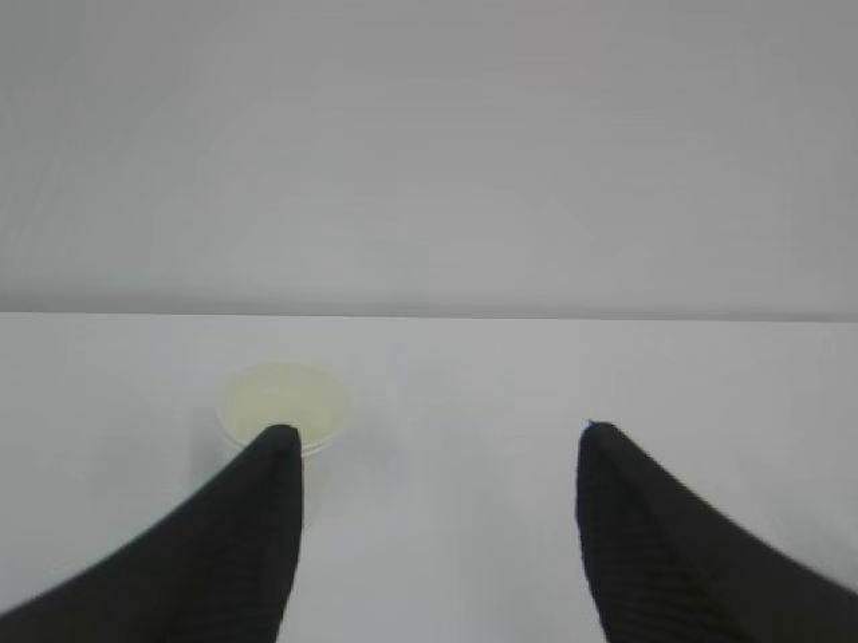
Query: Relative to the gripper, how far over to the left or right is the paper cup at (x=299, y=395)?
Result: 7.8 centimetres to the left
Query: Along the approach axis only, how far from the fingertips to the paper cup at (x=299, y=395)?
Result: 23.2 centimetres
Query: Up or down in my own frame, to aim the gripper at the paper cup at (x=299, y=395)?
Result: down
